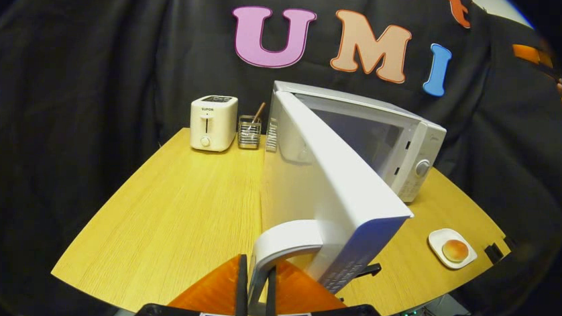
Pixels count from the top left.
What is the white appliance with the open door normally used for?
It looks like a microwave, which is normally used for heating food.
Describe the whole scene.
A gripper with orange parts is at the handle of the open door of a white appliance that looks like a microwave, on a light wooden table. A smaller white appliance and a wire holder stand toward the back, and a small white dish with a round, bread-coloured item sits on the right. Behind the table is a black fabric backdrop with large colourful letters on it.
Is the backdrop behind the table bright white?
No, the backdrop is black fabric.
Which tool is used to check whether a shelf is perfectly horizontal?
A spirit level
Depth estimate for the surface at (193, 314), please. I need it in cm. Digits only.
6.0
